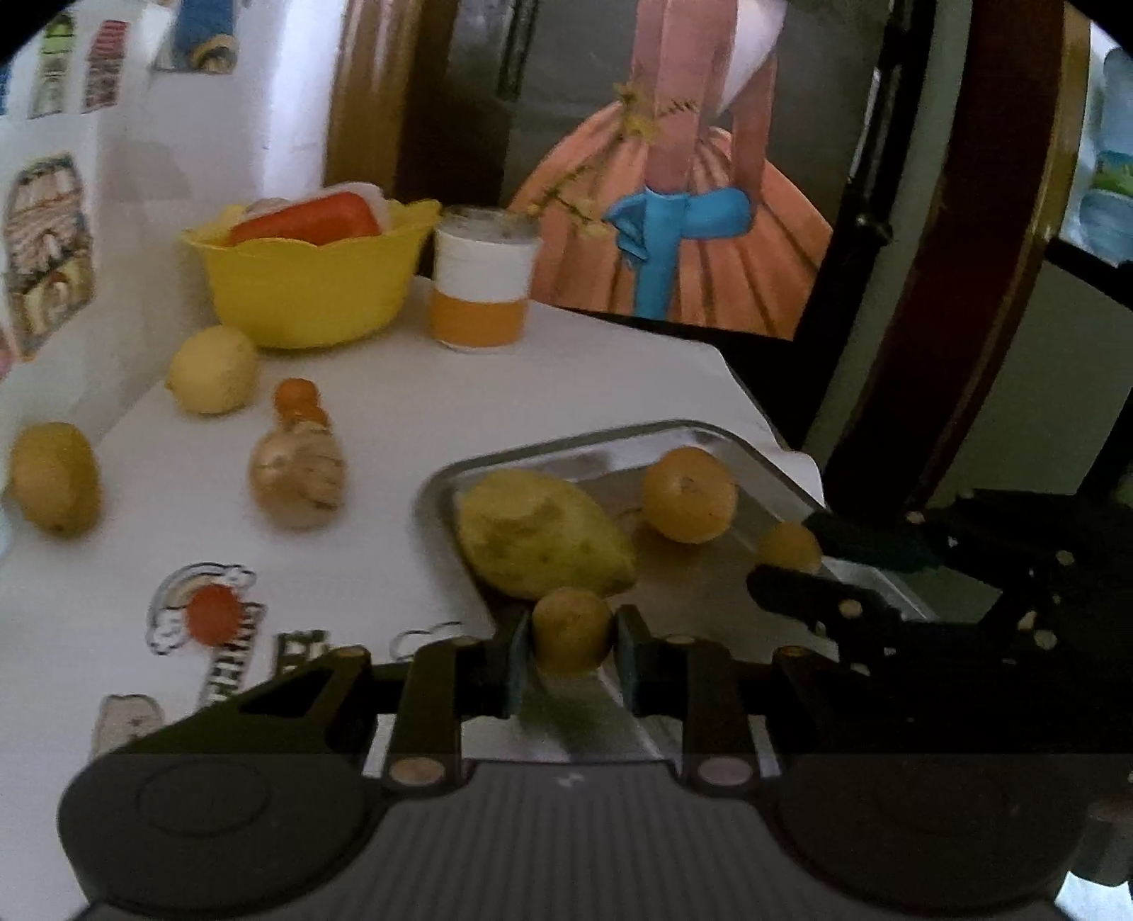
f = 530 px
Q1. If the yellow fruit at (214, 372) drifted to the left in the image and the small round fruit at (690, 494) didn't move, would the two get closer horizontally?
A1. no

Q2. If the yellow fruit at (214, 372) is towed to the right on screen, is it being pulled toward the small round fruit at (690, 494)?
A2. yes

